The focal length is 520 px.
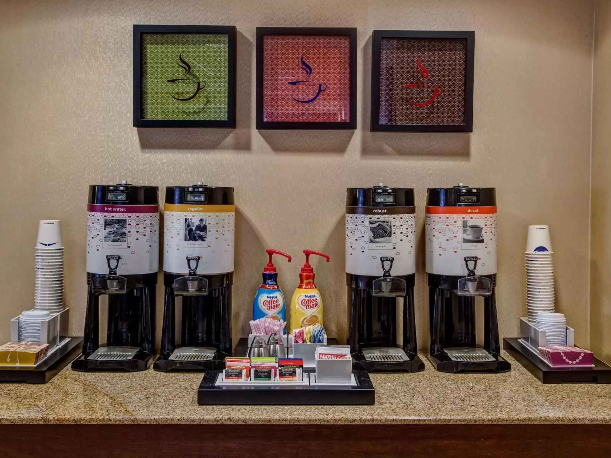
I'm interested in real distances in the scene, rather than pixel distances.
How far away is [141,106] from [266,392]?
101 cm

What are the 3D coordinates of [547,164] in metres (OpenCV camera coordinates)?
(0.81, -0.21, 1.74)

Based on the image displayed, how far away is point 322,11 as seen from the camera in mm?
1719

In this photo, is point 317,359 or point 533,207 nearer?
point 317,359

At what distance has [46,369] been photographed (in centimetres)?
141

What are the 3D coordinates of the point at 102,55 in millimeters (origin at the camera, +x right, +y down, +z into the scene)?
(-670, -574, 1726)

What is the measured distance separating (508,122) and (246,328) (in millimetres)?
1121

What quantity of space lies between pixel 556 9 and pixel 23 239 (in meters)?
1.94

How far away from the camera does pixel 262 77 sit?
1.70 m

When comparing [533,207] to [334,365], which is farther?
[533,207]

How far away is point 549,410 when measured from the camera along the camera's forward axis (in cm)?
122

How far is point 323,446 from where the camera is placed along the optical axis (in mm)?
1206

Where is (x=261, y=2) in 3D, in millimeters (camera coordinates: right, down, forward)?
(-144, -746, 1718)

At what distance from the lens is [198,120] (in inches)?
66.9

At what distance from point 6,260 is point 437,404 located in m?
1.45

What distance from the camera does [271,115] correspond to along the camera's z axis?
1.71 meters

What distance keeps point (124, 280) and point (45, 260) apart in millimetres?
335

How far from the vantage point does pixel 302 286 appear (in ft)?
5.37

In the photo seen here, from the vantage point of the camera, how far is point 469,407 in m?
1.23

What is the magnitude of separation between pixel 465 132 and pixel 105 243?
3.89 feet

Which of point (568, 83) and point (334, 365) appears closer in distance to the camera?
point (334, 365)
